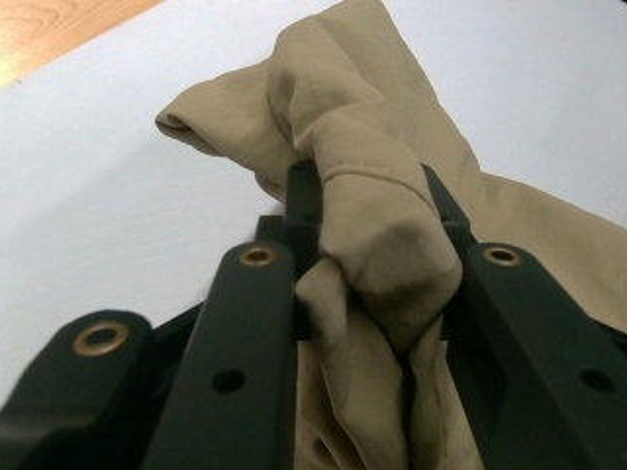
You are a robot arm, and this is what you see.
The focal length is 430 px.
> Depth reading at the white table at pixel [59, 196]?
roughly 0.194 m
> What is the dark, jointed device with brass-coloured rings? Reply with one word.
Gripper
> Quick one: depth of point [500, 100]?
roughly 0.273 m
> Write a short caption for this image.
Robot gripper holding tan fabric
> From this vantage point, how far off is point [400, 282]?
roughly 0.079 m
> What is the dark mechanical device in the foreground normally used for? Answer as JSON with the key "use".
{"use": "grasping and holding objects"}
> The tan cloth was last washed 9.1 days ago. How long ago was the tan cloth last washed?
9.1 days ago
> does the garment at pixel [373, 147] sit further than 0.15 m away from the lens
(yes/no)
no
